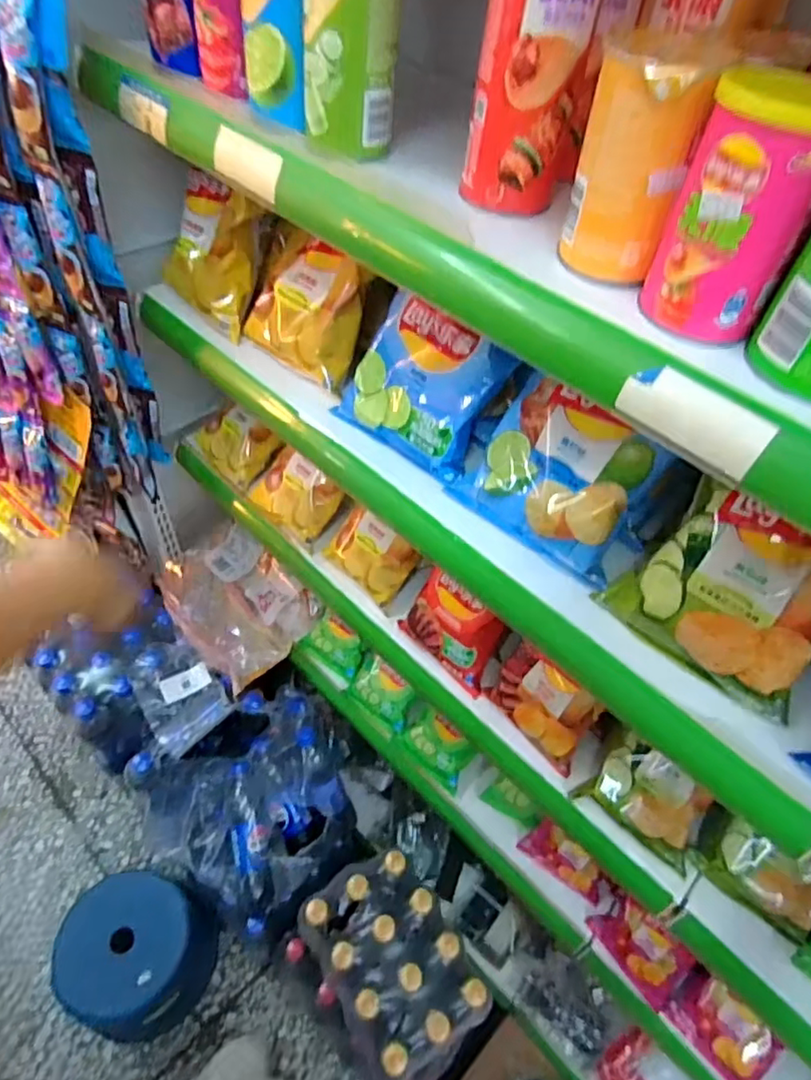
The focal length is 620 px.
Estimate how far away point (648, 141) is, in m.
0.323
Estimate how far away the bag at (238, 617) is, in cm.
108.7
